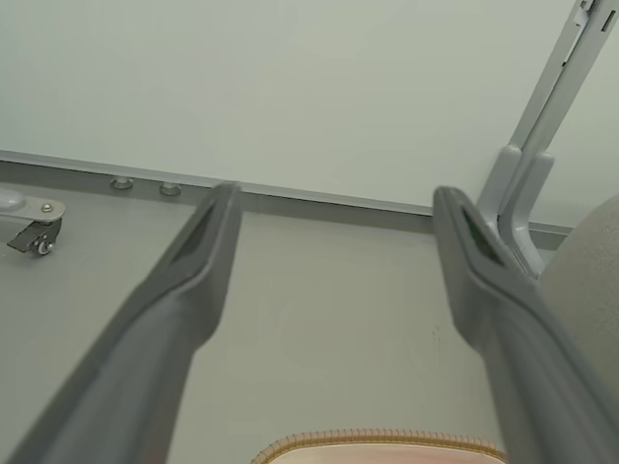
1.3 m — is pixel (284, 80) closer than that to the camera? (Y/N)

Y

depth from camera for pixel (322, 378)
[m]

About 0.682 m from the camera.

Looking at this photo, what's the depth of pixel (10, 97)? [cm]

Estimated at 72.0 cm.

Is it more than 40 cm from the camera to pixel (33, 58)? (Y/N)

Y

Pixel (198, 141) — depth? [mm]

Close to 792 mm.

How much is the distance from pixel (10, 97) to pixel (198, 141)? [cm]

Estimated: 29.0 cm.

